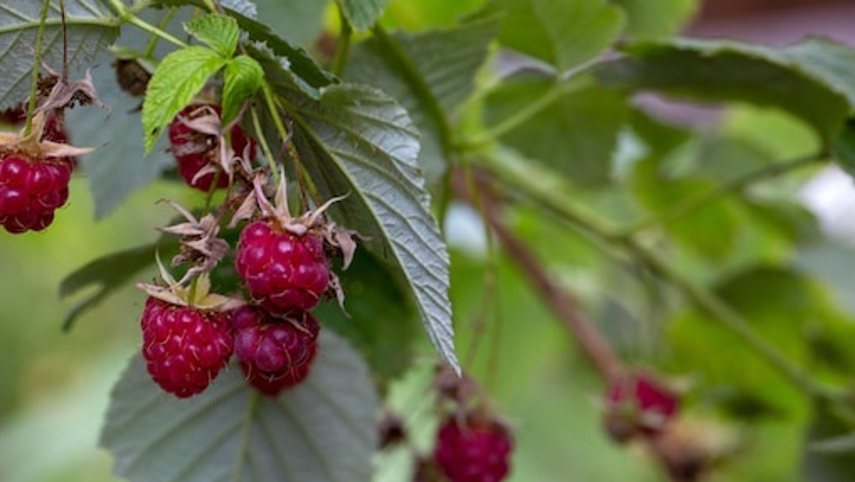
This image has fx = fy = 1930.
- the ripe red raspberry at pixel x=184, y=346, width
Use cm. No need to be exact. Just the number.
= 2
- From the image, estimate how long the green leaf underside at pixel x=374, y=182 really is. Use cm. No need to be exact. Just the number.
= 7
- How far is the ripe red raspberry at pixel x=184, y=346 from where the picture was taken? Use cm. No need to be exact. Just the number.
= 39
